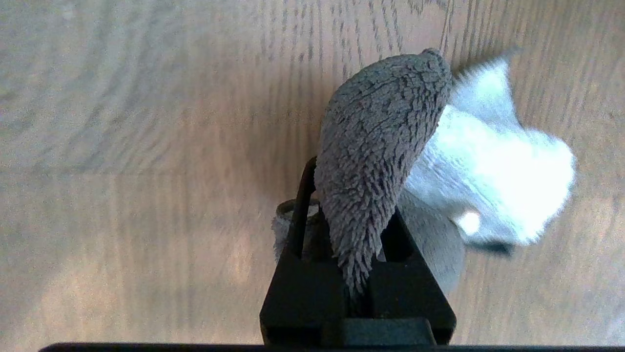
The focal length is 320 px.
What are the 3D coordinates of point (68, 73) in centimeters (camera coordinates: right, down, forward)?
(-10.8, -4.9, 14.0)

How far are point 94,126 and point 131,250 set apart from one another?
0.07 meters

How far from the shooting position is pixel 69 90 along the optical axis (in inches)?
5.56

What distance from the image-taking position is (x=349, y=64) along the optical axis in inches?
6.58

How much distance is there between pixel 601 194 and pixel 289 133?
0.25 meters

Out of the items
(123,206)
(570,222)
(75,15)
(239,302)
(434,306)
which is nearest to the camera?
(434,306)

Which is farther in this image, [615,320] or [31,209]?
[615,320]

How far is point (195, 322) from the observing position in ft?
0.62

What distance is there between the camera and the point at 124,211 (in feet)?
0.53

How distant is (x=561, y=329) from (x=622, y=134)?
17.3 cm

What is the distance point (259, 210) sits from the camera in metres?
0.18

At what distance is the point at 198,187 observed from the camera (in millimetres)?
166

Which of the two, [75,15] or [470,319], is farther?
[470,319]

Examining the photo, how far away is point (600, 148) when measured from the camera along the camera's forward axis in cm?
22.8

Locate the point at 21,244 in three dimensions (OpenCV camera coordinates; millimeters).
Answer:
(-142, 30, 154)

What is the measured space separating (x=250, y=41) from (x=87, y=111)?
8.2cm

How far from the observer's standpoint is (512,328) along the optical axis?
0.858 ft

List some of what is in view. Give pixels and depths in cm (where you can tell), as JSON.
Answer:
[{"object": "brown wood floor", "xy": [122, 146], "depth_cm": 15.1}, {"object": "cloth", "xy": [385, 146]}]
